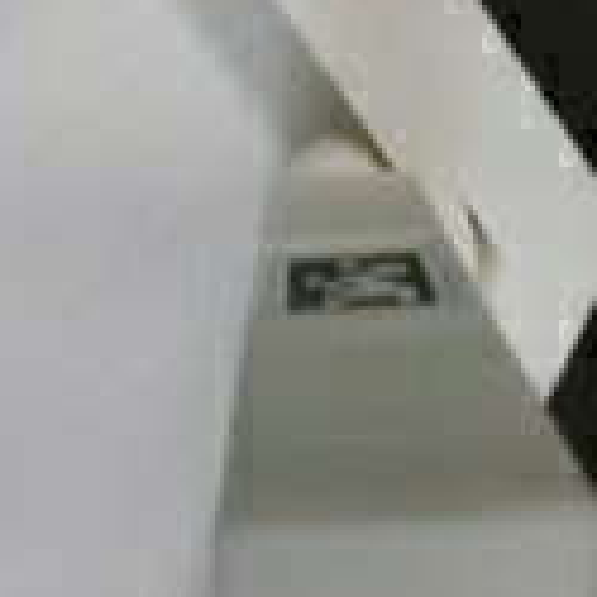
| farther of point (413, 93) and point (11, 179) | Point (11, 179). |
| Euclidean distance point (202, 88) to point (503, 594) | 13.9 centimeters. |
| depth of point (198, 537) | 20.1 centimeters. |
| depth of point (102, 150) | 18.9 centimeters. |
| camera depth of point (202, 88) | 18.7 centimeters. |
